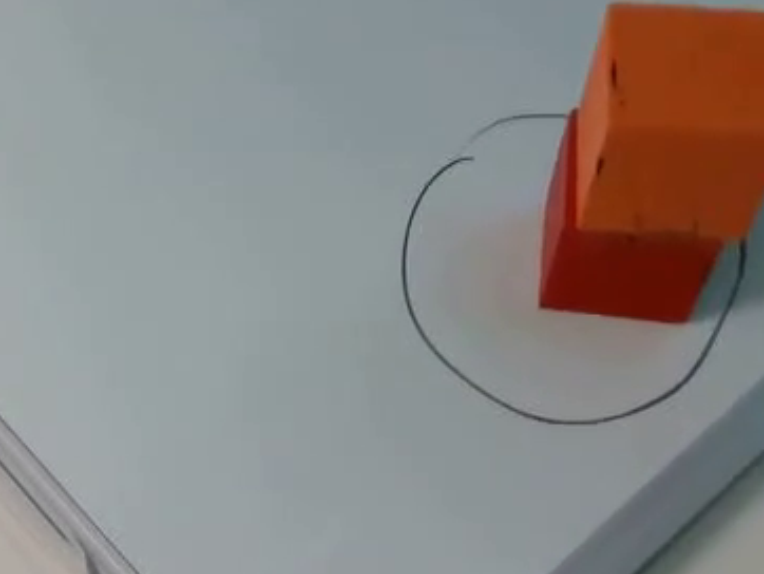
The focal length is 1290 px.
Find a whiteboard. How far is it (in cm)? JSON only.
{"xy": [102, 70], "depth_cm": 54.2}
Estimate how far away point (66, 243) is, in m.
0.491
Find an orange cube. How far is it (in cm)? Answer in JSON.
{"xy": [682, 112], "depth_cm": 37.3}
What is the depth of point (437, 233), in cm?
47.9
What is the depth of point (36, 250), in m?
0.490
